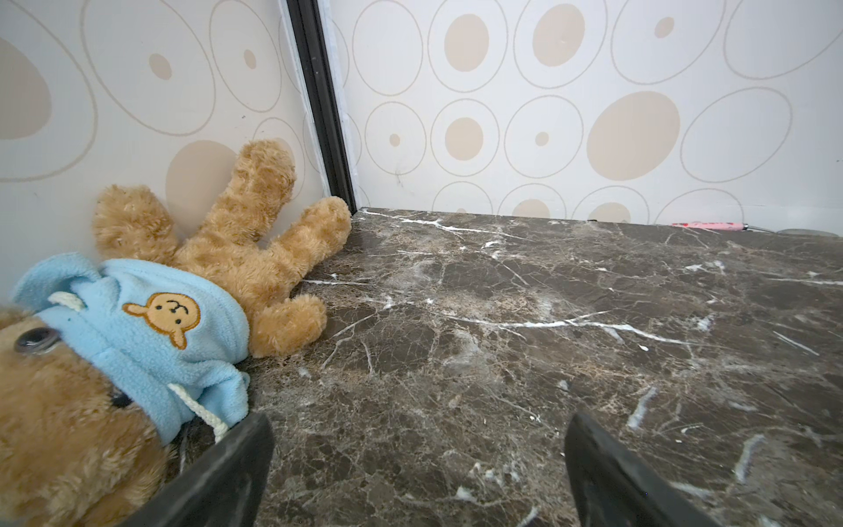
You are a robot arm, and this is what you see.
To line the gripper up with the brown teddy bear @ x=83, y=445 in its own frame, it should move 6.7 in left and 2.3 in down.
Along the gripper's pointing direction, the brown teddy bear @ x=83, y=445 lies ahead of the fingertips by 1.3 in.
